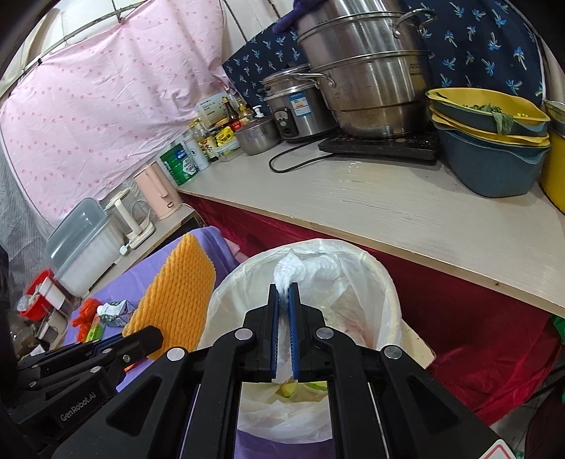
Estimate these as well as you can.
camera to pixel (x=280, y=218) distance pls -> 39.8 cm.
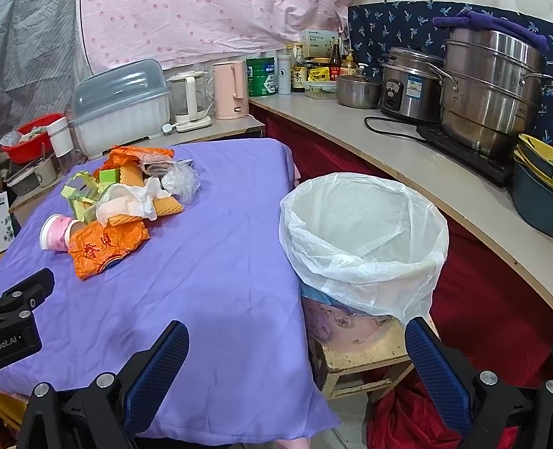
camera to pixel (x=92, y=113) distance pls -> 71.0 cm.
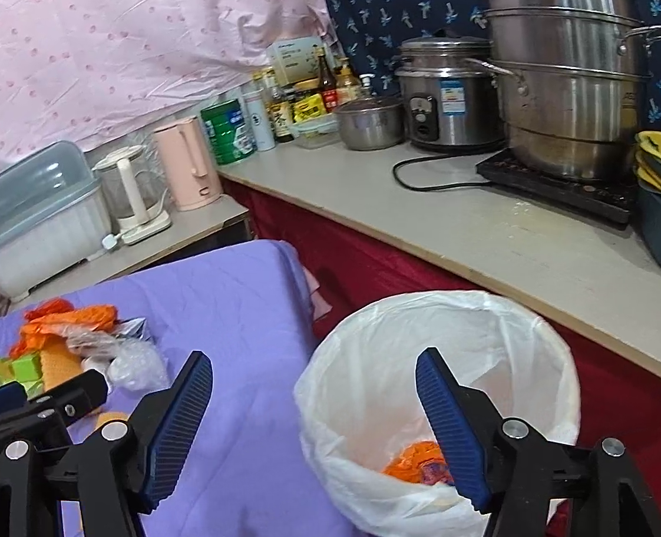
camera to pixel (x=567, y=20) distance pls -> 32.1 cm.
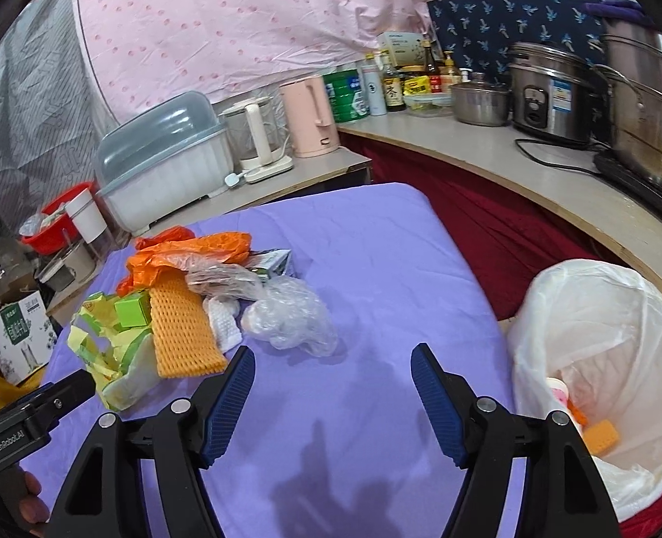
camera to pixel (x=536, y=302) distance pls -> 18.6 cm.
